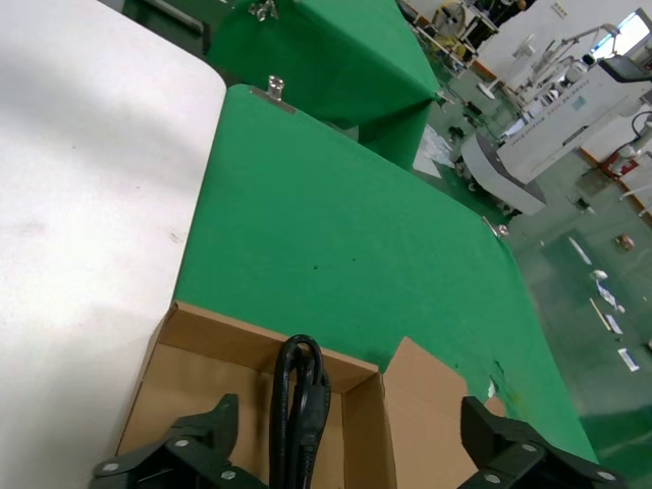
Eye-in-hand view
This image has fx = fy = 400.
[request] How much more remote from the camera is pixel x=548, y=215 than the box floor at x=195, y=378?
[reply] 351.2 centimeters.
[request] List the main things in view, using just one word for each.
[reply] Cable, box, cloth, table, clips, gripper, machine, floor
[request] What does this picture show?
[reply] An open gripper is over a cardboard box with a bundled black cable in it, beside a white surface and a green-covered table in a cluttered workshop-like room.
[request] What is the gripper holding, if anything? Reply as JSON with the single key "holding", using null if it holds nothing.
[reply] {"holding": null}
